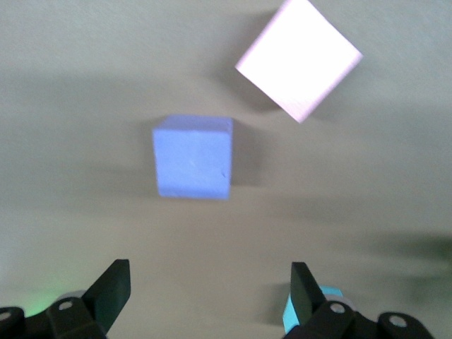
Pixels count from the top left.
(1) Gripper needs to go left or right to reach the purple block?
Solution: Left
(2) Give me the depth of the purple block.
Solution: Roughly 219 mm
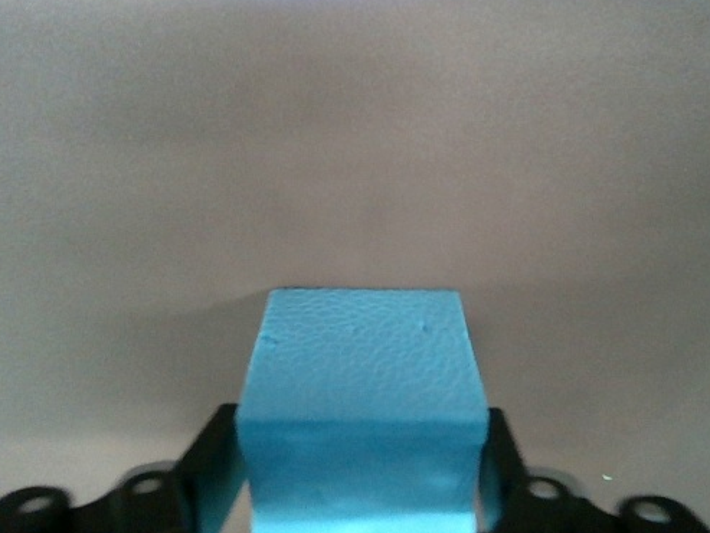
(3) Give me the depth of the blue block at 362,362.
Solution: Roughly 143 mm
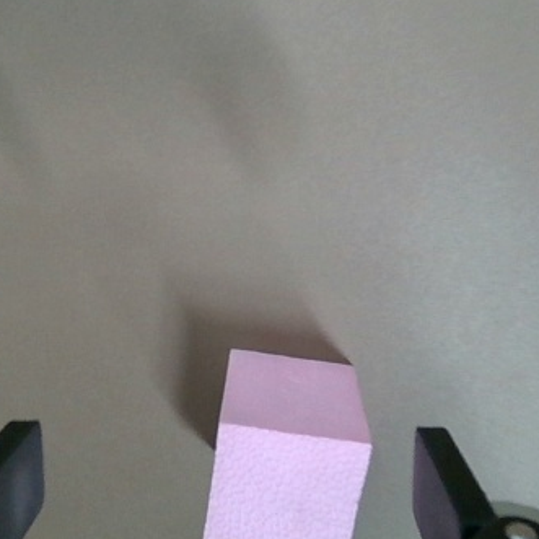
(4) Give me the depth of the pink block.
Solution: Roughly 246 mm
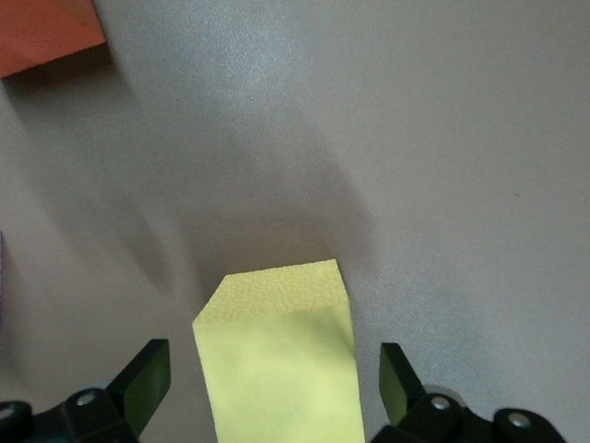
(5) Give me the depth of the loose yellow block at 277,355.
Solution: Roughly 133 mm
